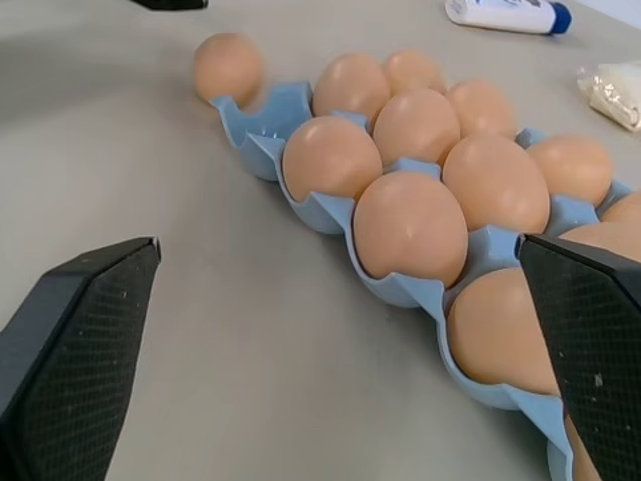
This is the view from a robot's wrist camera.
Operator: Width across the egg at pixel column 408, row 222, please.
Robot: Approximately 1.6 inches
